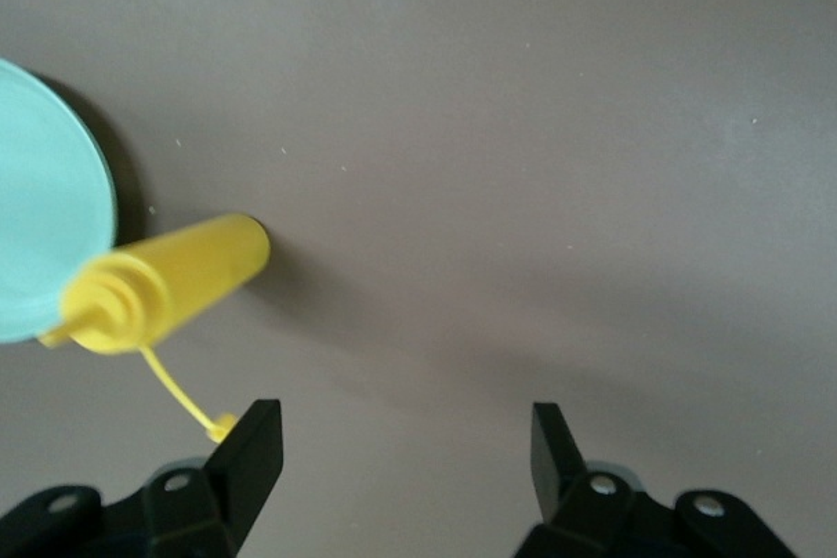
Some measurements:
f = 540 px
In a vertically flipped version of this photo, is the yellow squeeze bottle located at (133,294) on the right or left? left
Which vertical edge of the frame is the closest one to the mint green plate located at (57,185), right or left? left
